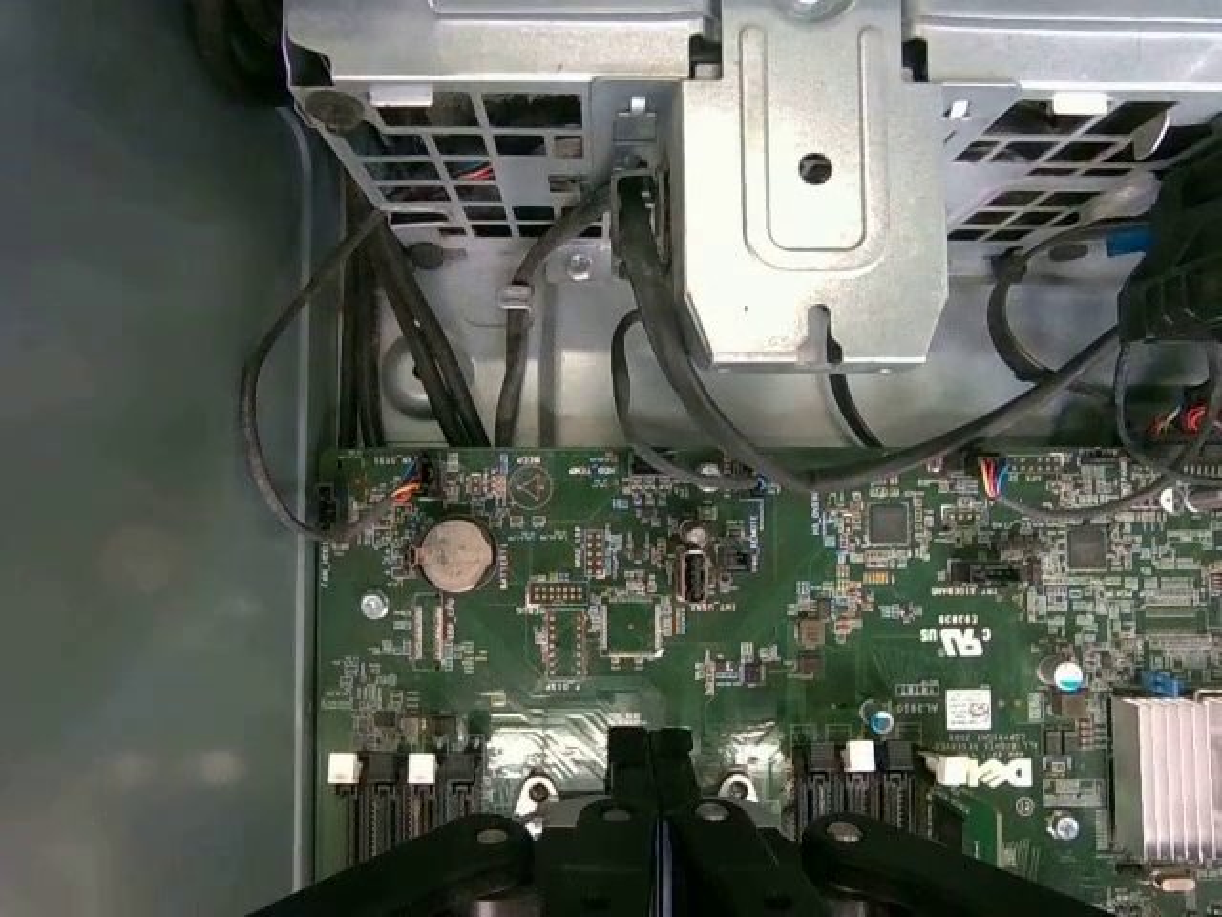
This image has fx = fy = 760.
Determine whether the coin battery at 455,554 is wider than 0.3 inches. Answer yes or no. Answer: yes
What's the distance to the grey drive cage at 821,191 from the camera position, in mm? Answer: It's roughly 137 millimetres from the lens.
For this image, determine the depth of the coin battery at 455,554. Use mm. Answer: It's roughly 208 millimetres from the lens.
